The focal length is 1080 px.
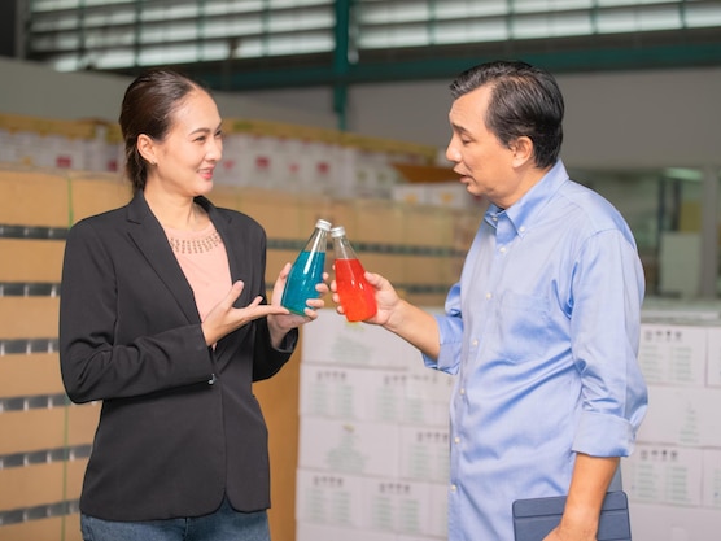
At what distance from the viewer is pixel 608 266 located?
6.60 ft

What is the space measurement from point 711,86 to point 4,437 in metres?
7.41

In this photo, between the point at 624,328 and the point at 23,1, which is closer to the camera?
the point at 624,328

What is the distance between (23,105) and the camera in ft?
28.0

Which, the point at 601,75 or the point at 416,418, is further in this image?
the point at 601,75

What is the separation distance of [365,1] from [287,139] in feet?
12.6

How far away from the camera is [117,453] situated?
2.16 m

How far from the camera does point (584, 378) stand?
2.03 m

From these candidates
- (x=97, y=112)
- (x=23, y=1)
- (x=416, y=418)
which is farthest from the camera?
(x=23, y=1)

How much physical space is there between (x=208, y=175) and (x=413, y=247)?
357cm

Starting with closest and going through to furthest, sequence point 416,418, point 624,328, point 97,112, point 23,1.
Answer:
point 624,328
point 416,418
point 97,112
point 23,1

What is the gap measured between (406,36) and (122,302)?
29.5 ft

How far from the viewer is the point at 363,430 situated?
4.13 metres

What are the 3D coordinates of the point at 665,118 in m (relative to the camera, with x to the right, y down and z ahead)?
(2.71, -1.35, 9.52)

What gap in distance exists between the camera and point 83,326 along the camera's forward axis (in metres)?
2.12

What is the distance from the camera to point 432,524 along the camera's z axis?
399 cm

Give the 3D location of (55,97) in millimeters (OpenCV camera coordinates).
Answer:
(-2457, -1388, 8702)

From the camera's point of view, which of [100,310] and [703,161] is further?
[703,161]

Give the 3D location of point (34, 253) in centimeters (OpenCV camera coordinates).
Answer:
(-113, -6, 375)

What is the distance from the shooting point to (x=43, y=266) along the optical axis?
149 inches

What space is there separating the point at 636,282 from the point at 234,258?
0.84 m

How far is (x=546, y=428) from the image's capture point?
209cm

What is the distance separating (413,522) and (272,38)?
322 inches
